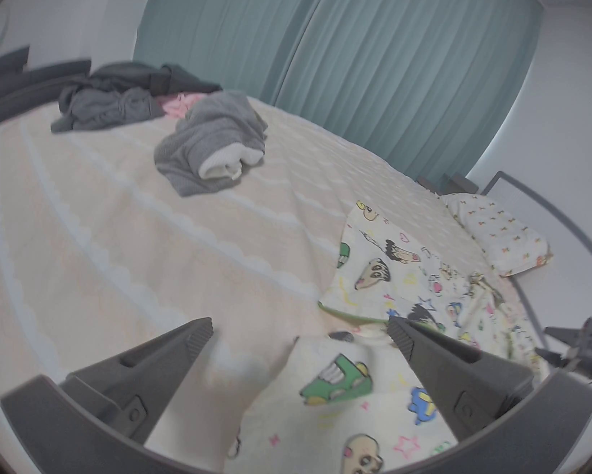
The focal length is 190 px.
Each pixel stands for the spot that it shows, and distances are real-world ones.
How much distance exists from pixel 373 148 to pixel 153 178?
4.880 ft

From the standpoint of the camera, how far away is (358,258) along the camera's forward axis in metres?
0.21

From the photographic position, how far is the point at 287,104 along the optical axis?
120.2 cm

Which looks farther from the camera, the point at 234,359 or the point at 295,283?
the point at 295,283

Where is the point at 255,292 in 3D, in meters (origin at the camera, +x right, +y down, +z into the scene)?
(-0.032, 0.044, 0.144)

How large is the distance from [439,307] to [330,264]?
17.0cm

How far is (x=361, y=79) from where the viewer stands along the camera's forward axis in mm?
1000

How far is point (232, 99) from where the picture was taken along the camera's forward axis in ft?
0.87

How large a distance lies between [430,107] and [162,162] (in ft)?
5.40

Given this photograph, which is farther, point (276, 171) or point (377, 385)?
point (276, 171)

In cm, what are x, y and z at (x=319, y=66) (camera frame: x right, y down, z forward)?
(16.3, -117.8, 99.8)

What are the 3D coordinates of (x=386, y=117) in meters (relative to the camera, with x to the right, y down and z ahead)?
(0.664, -0.872, 1.128)

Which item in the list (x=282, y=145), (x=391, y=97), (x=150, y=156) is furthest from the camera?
(x=391, y=97)

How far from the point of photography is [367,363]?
3.90 inches

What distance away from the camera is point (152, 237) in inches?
5.46

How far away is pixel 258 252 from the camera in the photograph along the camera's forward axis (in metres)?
0.17

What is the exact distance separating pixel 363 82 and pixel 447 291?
1.41m

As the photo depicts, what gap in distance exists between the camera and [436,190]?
47.53 inches

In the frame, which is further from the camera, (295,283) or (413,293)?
(413,293)

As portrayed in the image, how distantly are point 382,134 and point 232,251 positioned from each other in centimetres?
148.8

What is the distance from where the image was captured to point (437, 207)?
78.1 cm

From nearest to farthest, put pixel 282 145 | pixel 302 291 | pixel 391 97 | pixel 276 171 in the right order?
pixel 302 291 < pixel 276 171 < pixel 282 145 < pixel 391 97

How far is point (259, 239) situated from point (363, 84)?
4.736 feet
